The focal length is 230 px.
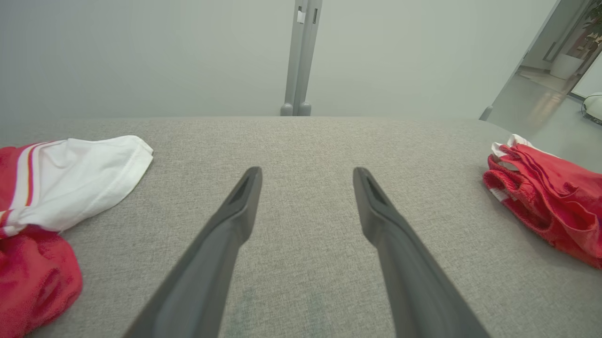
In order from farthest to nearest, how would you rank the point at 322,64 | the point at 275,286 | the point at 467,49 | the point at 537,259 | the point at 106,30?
1. the point at 467,49
2. the point at 322,64
3. the point at 106,30
4. the point at 537,259
5. the point at 275,286

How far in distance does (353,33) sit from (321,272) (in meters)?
0.626

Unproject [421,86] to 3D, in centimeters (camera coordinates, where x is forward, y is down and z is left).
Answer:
(80.4, -27.0, -42.2)

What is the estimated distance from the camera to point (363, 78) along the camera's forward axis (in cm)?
70.9

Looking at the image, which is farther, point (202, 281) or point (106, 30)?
point (106, 30)

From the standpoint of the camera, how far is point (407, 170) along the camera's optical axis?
289mm

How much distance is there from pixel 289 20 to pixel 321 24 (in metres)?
0.095

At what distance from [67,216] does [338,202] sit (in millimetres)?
213

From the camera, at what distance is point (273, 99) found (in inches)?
25.16

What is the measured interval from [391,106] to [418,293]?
850 mm

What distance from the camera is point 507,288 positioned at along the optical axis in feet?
0.606

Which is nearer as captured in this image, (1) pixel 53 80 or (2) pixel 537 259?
(2) pixel 537 259

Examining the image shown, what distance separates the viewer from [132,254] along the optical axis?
0.157m

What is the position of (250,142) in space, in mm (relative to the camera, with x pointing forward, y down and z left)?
(283, -24, 64)

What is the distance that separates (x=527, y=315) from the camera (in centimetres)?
16.9

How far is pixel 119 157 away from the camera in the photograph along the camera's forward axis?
0.202 m

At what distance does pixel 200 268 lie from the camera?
62 millimetres

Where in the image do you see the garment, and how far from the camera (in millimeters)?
[550, 202], 219 millimeters
